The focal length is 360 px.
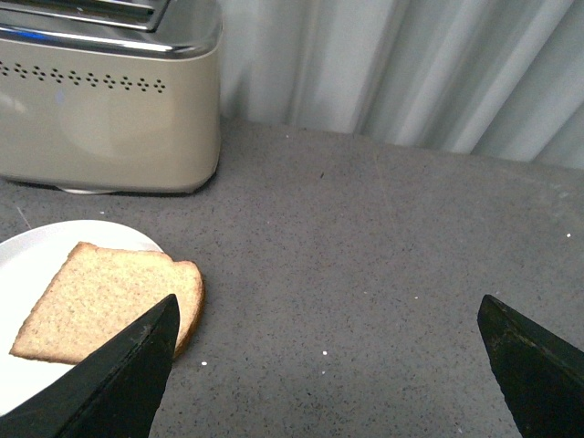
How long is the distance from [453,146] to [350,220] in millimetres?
273

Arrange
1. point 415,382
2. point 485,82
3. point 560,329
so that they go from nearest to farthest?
point 415,382 < point 560,329 < point 485,82

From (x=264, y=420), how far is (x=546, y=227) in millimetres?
461

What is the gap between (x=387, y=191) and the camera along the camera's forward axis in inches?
19.54

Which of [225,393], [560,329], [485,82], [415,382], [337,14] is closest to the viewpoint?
[225,393]

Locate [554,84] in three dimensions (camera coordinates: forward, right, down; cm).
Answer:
(53.5, 39.0, -20.7)

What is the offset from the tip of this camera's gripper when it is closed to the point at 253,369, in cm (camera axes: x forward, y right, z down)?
(21.0, -4.1, 10.2)

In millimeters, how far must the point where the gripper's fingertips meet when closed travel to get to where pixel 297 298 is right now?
266

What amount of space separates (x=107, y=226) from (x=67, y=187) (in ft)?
0.274

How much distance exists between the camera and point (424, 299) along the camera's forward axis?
38.7 cm

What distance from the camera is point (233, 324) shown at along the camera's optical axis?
334 mm

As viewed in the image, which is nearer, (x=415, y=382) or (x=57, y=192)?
(x=415, y=382)

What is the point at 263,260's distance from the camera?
1.262 ft

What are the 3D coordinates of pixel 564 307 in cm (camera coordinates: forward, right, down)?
(41.3, 31.2, 9.6)

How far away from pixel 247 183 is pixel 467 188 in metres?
0.323

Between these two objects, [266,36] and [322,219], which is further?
[266,36]

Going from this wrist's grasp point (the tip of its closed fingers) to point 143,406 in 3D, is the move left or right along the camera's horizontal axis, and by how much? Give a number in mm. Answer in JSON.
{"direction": "left", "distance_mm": 41}

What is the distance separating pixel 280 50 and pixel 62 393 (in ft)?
1.684

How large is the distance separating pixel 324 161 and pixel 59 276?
0.348m

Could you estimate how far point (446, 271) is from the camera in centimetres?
41.9

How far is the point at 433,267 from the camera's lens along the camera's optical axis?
1.374 feet

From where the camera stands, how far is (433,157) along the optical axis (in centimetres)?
57.4

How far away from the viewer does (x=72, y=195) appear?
0.402m

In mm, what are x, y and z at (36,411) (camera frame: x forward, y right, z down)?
(61, -43, 32)

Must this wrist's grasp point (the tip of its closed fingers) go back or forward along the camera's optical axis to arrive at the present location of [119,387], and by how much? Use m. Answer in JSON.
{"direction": "back", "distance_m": 0.030}

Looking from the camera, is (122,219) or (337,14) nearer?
(122,219)

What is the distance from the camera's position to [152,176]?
38.8 centimetres
